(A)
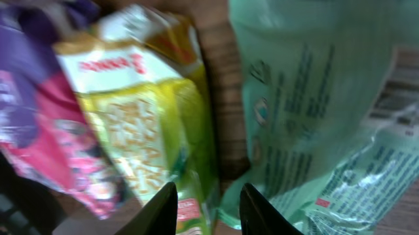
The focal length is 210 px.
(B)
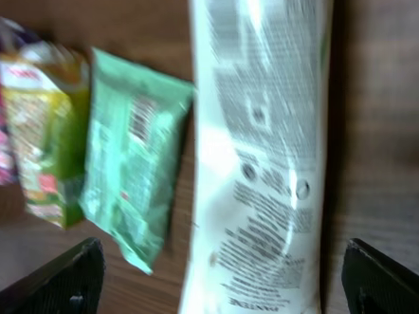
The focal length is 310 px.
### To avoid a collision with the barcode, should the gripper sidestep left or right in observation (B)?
Right

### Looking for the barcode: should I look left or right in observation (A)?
Right

